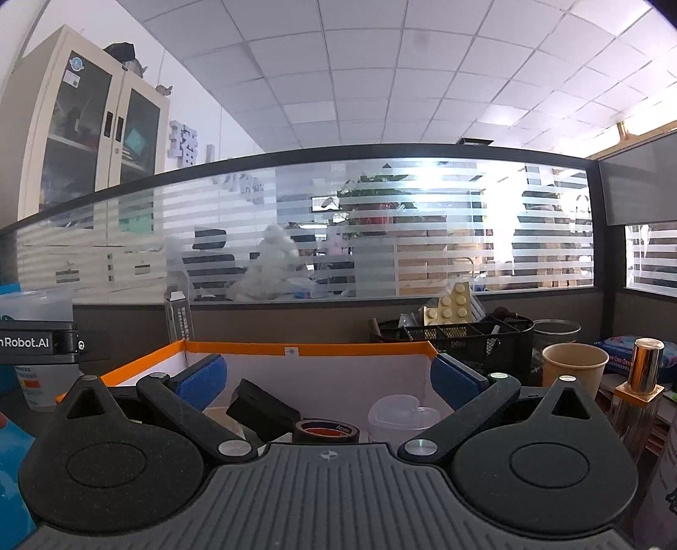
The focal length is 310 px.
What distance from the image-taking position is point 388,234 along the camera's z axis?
0.431m

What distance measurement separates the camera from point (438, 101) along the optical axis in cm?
301.8

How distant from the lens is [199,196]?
0.458 m

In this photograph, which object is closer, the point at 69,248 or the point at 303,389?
the point at 303,389

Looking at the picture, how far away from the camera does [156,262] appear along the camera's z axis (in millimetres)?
476

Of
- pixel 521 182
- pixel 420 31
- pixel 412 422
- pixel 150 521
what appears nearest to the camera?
pixel 150 521

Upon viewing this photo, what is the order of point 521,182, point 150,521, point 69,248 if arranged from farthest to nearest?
point 69,248 > point 521,182 > point 150,521

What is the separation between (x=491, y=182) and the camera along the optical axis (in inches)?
16.02

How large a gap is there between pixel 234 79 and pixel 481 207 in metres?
2.903

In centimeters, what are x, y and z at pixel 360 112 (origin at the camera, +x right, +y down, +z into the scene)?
(39.3, -201.6, 339.4)

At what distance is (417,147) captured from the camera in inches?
16.35

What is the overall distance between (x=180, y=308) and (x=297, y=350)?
0.189m

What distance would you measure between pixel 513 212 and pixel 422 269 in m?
0.170

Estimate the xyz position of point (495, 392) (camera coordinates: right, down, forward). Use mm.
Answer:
(46, 31, 75)

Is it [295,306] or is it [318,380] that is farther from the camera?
[295,306]

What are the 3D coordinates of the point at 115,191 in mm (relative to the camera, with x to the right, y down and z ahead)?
(-395, -168, 474)

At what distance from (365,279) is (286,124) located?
3.808 meters

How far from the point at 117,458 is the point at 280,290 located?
1.351 ft

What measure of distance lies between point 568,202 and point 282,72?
9.245ft

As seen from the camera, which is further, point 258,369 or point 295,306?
point 295,306

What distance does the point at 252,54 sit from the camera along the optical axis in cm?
206.6

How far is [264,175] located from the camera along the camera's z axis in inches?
17.49

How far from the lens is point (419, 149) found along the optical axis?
41.5 centimetres
